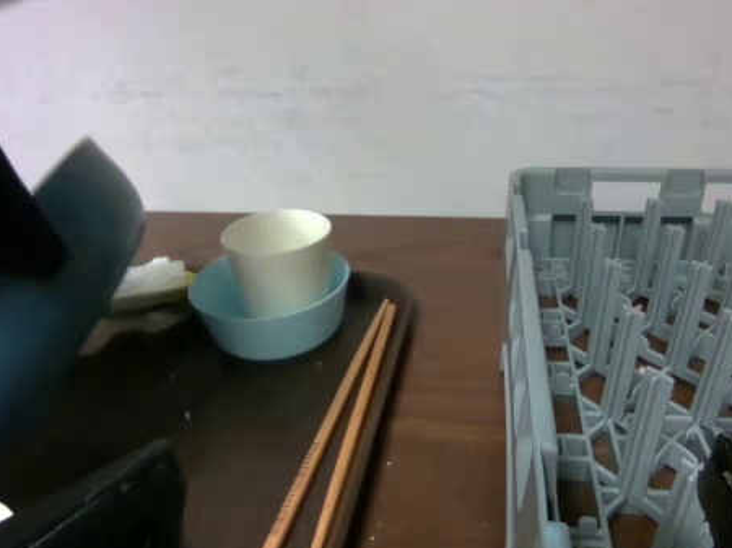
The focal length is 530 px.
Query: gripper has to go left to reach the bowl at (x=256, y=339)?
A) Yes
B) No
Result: A) Yes
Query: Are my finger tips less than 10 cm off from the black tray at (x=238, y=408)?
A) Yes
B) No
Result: B) No
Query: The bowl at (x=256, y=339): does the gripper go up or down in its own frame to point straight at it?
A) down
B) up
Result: A) down
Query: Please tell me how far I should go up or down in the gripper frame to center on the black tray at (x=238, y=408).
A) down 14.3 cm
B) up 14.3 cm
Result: A) down 14.3 cm
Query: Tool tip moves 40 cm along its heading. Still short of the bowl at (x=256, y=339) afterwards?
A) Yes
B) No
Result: B) No
